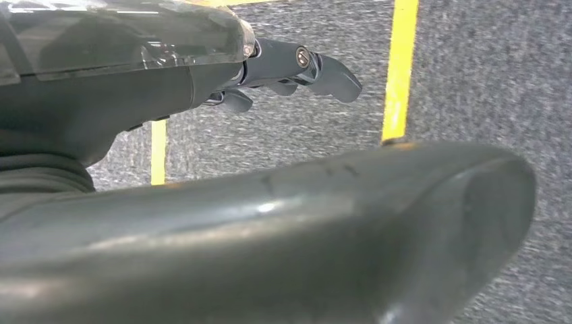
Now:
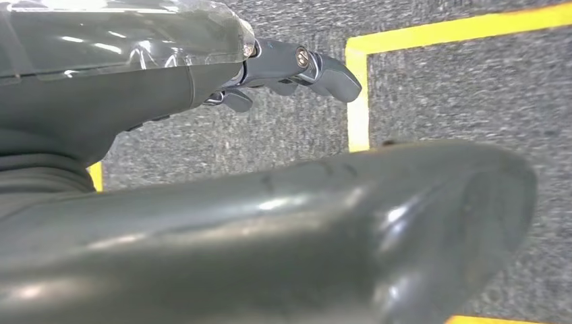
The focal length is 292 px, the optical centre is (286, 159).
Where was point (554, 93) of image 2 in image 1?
out of view
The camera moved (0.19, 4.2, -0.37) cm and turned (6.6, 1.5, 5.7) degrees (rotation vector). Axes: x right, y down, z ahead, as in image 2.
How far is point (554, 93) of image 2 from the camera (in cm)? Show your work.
In image 1: out of view, so can't triangulate
Estimated depth ≈ 24.0 cm
